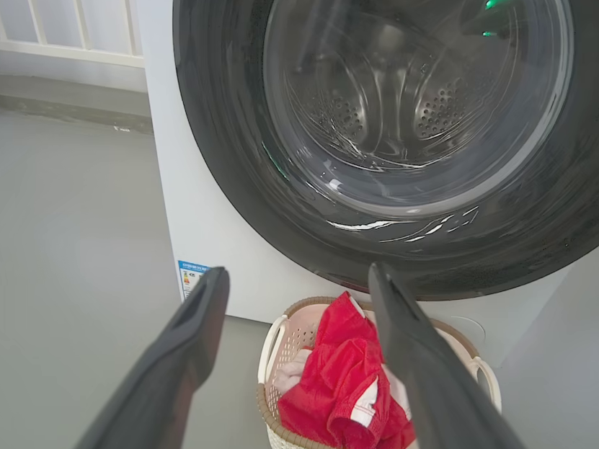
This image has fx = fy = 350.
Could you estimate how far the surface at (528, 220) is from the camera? approx. 16.0 in
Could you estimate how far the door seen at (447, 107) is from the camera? approx. 16.9 in
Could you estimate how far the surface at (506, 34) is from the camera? approx. 14.6 in
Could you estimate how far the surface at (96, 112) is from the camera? approx. 53.5 in
